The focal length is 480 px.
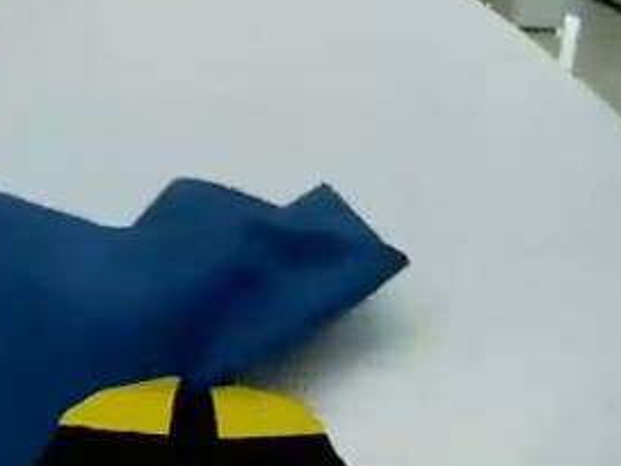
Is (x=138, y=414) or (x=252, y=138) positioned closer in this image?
(x=138, y=414)

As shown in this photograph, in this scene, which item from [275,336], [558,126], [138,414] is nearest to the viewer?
[138,414]

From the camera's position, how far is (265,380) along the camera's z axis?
13.9 cm

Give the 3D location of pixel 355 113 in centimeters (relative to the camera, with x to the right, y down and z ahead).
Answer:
(2.5, -6.2, 25.1)

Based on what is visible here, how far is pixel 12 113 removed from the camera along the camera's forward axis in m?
0.256

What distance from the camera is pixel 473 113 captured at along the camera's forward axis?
0.252 m

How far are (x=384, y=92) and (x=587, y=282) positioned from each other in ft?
0.513

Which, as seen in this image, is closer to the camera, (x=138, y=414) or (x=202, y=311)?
(x=138, y=414)

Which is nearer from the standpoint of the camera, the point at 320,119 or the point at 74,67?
the point at 320,119

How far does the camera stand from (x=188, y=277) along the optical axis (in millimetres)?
134

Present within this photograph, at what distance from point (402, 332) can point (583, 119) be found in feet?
0.616

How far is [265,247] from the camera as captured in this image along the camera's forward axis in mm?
144

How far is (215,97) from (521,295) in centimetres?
19.4

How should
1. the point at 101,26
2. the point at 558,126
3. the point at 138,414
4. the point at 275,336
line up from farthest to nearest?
the point at 101,26
the point at 558,126
the point at 275,336
the point at 138,414

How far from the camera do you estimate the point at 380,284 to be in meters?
0.145

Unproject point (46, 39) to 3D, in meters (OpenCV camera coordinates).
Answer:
(-0.225, -0.167, 0.350)

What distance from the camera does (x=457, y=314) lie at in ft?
0.521

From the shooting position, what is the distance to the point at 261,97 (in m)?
0.263

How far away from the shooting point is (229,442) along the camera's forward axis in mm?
86

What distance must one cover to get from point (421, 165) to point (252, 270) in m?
0.112

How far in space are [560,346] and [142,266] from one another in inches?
5.61

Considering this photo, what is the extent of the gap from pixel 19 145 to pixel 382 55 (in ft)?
0.770

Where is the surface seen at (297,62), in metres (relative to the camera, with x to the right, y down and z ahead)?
(-0.005, -0.108, 0.297)
